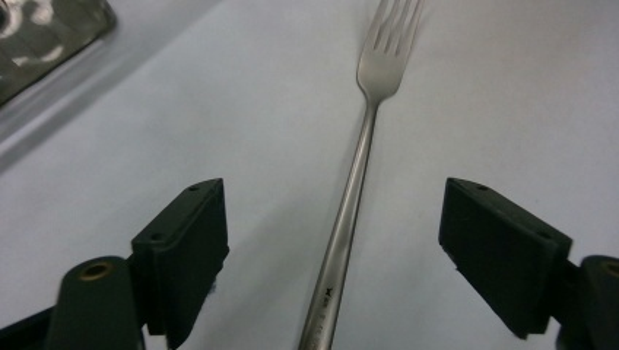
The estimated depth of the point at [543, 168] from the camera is 16.0 centimeters.
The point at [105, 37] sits 15.3 centimeters from the camera.
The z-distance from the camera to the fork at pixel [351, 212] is 14.5 centimeters.
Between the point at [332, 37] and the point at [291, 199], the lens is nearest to the point at [291, 199].
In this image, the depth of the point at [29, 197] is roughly 13.4 centimeters.
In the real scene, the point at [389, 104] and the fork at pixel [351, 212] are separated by 5.9 centimeters, point to point.
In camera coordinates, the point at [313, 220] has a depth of 14.3 centimeters.
